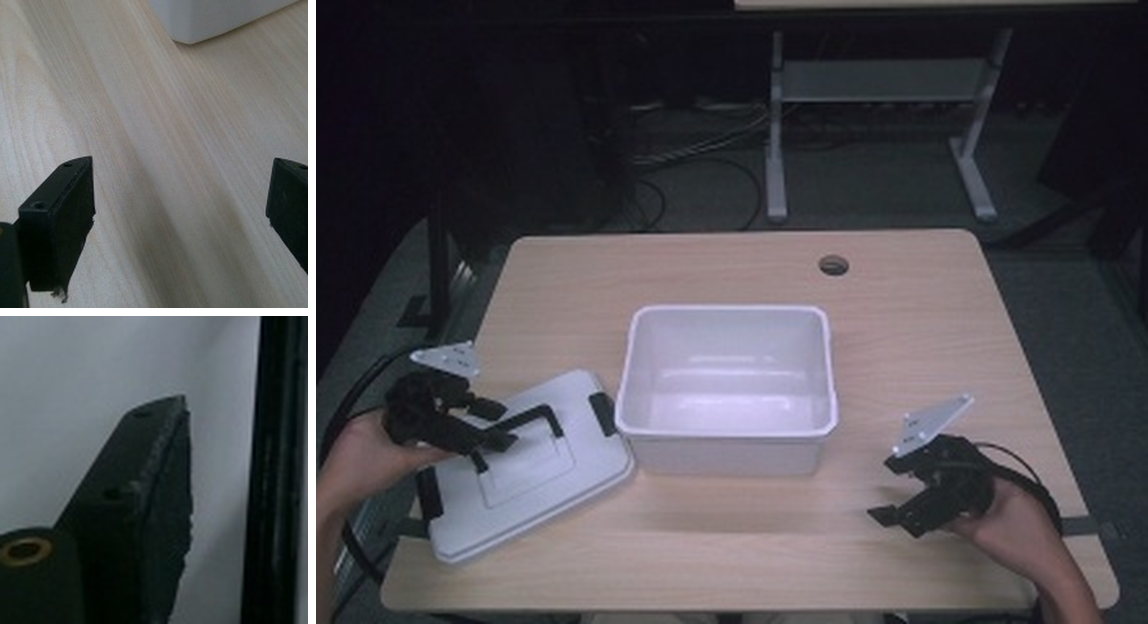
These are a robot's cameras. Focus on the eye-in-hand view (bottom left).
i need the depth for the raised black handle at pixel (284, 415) 10.2 centimetres or so.
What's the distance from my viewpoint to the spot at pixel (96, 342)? Its depth is about 14.9 centimetres.
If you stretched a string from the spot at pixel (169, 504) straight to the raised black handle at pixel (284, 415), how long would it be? ~2.7 centimetres
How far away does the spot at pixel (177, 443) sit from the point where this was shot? Estimated at 9.7 centimetres.
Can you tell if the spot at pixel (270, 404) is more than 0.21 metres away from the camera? No
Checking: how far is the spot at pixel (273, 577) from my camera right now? It's about 9.8 centimetres away.
